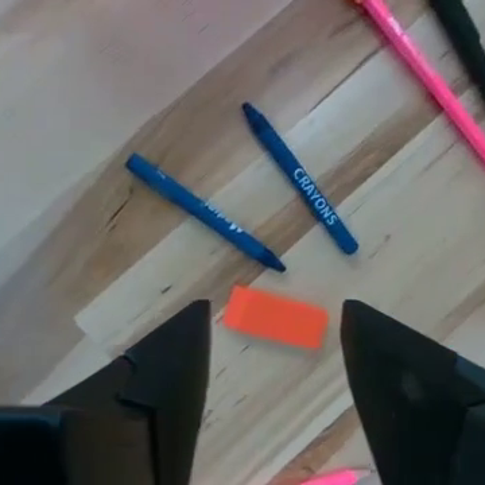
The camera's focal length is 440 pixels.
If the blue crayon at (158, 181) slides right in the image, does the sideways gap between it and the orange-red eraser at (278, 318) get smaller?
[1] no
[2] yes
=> 2
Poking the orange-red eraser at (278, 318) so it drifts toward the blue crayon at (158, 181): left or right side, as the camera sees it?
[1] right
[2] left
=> 1
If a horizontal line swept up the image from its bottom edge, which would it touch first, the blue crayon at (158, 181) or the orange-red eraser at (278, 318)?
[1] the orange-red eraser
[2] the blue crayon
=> 1
